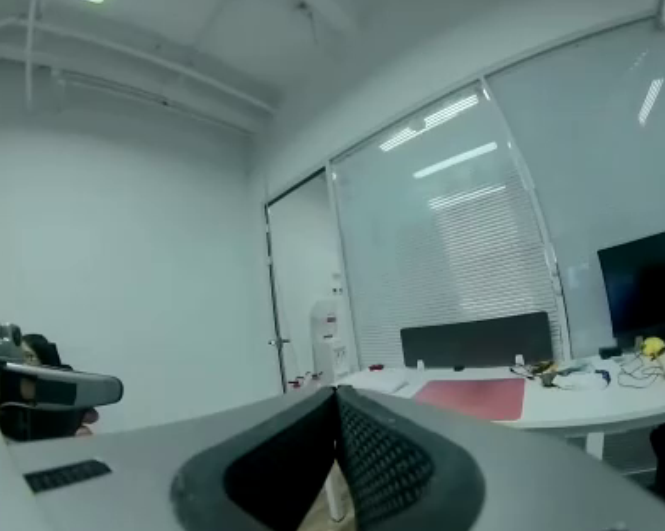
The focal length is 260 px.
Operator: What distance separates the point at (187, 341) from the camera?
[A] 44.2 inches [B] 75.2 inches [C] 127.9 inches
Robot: B
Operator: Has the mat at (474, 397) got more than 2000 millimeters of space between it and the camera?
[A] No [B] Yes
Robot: A
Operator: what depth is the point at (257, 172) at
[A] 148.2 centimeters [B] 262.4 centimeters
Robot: B
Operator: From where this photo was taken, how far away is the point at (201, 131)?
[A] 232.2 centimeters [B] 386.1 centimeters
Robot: A
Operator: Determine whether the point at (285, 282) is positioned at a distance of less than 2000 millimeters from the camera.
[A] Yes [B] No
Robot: B
